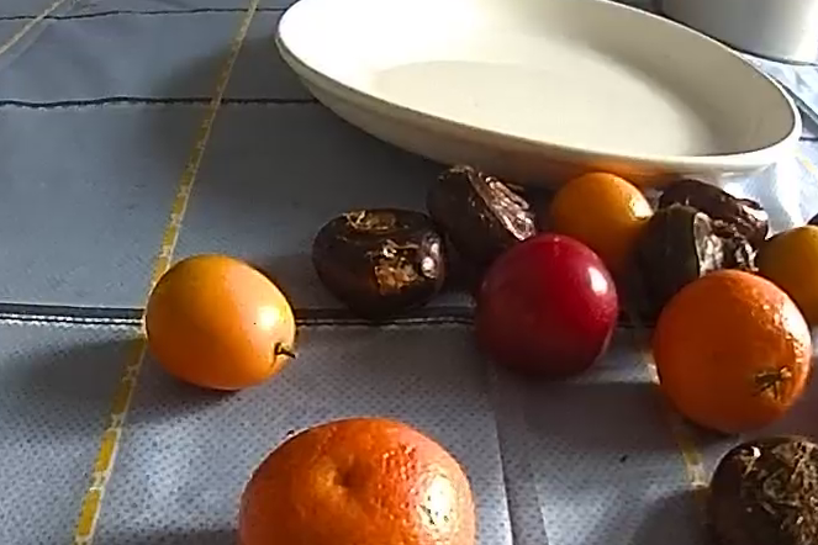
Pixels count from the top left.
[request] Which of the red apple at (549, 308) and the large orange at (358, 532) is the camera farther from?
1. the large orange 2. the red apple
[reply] 2.
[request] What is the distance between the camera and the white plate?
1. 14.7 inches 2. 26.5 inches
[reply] 1.
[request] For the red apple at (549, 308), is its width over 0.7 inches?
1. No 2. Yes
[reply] 2.
